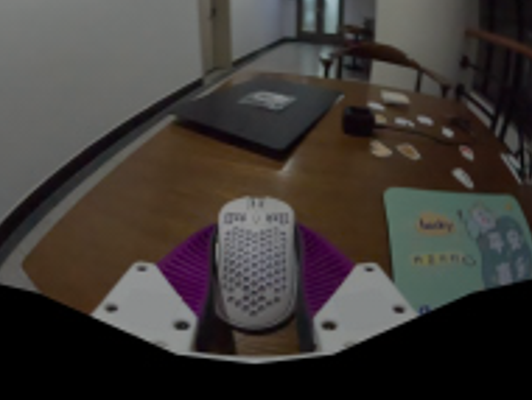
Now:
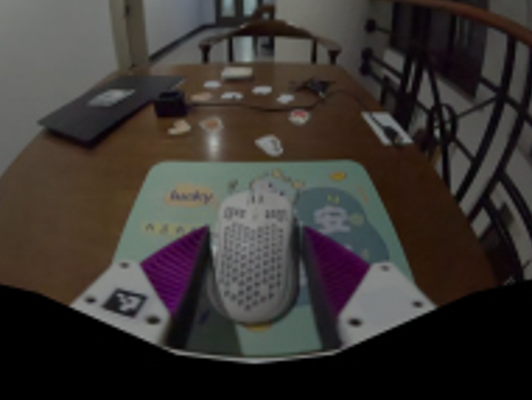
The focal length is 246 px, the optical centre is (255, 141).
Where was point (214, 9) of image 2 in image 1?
[295, 23]
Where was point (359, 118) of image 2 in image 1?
[499, 158]
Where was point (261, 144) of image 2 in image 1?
[457, 175]
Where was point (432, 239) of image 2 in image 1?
out of view
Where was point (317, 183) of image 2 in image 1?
[501, 213]
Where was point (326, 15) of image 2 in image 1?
[426, 45]
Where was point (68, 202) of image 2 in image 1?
hidden
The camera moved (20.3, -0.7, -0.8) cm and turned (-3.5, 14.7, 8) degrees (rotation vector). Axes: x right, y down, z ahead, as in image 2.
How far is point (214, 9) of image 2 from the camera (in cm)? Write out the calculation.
Match in image 1: (295, 23)
Lens distortion: too large to triangulate
Estimated depth: about 625.7 cm
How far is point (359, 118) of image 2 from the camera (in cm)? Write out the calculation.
Match in image 1: (499, 158)
Lens distortion: too large to triangulate
Estimated depth: about 38.0 cm
